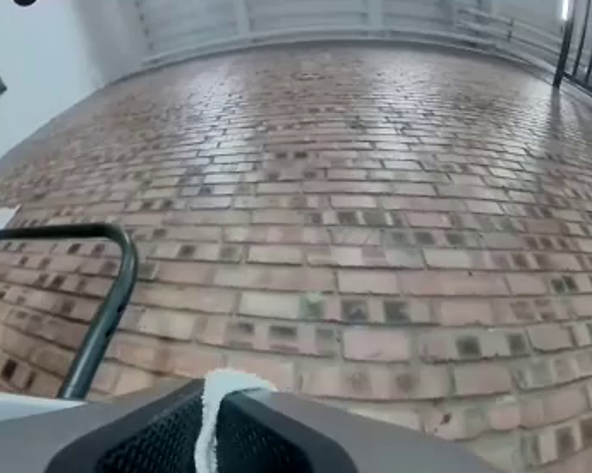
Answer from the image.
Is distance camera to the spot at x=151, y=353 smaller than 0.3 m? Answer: no
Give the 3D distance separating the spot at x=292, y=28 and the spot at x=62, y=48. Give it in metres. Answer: roughly 3.19 m
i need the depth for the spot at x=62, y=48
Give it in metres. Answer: roughly 1.92 m
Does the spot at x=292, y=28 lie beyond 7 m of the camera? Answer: no
